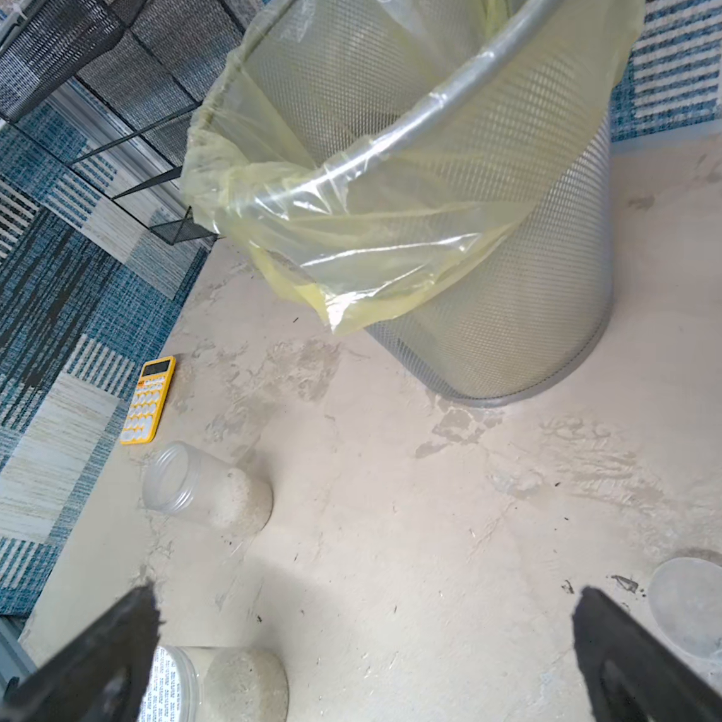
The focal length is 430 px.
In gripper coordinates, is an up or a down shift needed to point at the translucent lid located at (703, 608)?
Down

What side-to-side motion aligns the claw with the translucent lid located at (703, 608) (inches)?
Right by 8.4 inches

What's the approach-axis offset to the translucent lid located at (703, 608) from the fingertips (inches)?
Roughly 4.7 inches

